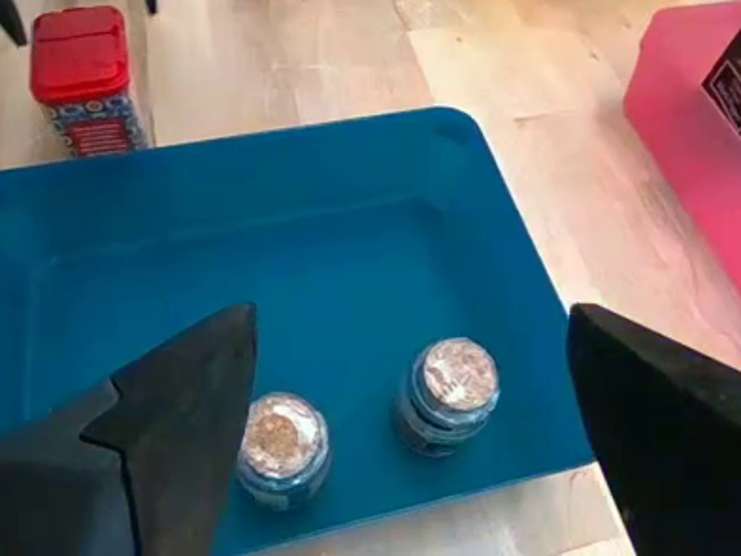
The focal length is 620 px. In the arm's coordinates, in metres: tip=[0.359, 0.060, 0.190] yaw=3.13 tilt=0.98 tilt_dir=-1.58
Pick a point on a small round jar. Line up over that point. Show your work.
Small round jar: pixel (449, 394)
Where the gripper would land: (383, 520)
Error right in the picture ≈ 0.026 m
Error up in the picture ≈ 0.035 m
Picture right, in the arm's axes = (cos(yaw), sin(yaw)) = (cos(3.13), sin(3.13)) = (-1.000, 0.012)
Picture up, in the arm's axes = (-sin(yaw), cos(yaw)) = (-0.012, -1.000)
Move = error right × picture right + error up × picture up = 0.026 × (-1.000, 0.012) + 0.035 × (-0.012, -1.000) = (-0.026, -0.035) m
Target = tip + move = (0.359, 0.060) + (-0.026, -0.035) = (0.333, 0.025) m
Distance to move = √((-0.026)² + (-0.035)²) = 0.044 m
Already lined up (within 0.02 m)? 0.044 ≥ 0.02, so no
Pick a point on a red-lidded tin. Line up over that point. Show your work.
Red-lidded tin: pixel (80, 49)
Where the gripper would land: (383, 520)
Error right in the picture ≈ -0.152 m
Error up in the picture ≈ 0.204 m
Picture right, in the arm's axes = (cos(yaw), sin(yaw)) = (cos(3.13), sin(3.13)) = (-1.000, 0.012)
Picture up, in the arm's axes = (-sin(yaw), cos(yaw)) = (-0.012, -1.000)
Move = error right × picture right + error up × picture up = -0.152 × (-1.000, 0.012) + 0.204 × (-0.012, -1.000) = (0.150, -0.206) m
Target = tip + move = (0.359, 0.060) + (0.150, -0.206) = (0.509, -0.146) m
Distance to move = √(0.150² + (-0.206)²) = 0.255 m
Already lined up (within 0.02 m)? 0.255 ≥ 0.02, so no
